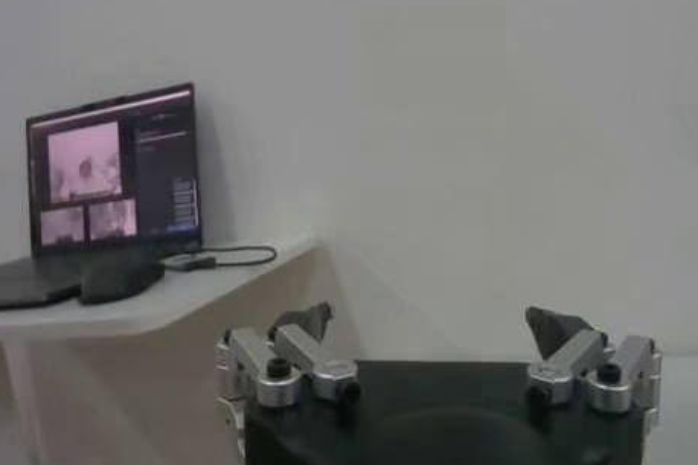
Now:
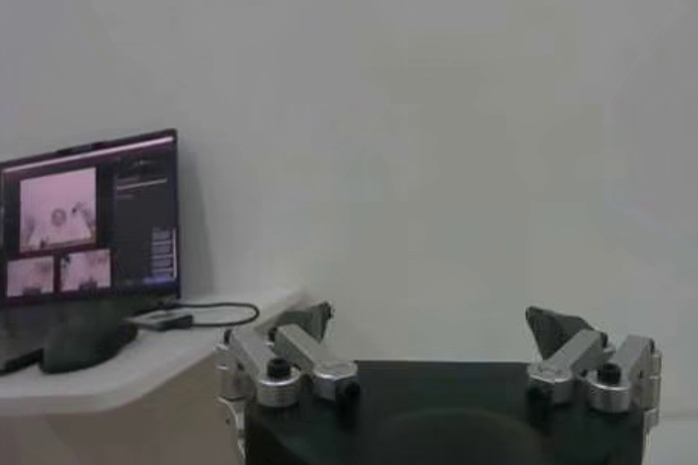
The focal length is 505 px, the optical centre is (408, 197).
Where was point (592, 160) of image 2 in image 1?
[600, 108]
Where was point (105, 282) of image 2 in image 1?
[132, 230]
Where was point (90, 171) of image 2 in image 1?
[113, 125]
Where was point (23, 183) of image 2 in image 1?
[50, 138]
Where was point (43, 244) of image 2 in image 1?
[72, 195]
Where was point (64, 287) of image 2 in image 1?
[94, 235]
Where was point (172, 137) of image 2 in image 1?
[190, 91]
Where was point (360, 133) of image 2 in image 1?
[372, 84]
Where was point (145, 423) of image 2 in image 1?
[174, 361]
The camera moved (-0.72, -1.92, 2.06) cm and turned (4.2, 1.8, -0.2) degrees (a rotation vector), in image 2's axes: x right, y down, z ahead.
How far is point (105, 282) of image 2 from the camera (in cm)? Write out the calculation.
In image 1: (132, 230)
Lens distortion: small
Without the rotation = (132, 230) rotated by (-4.2, -1.8, 0.2) degrees = (109, 267)
Parallax in y = 267 - 282 = -15 px
Pixels from centre = 267 - 197 = 70 px
Depth = (focal length * move down - pixels from centre * move ahead) / parallax = (505 * (-1.92) - 70 * 2.06) / (-15) = (-969.6 - 144.2) / (-15) = -1113.8 / (-15) = 74.3 cm
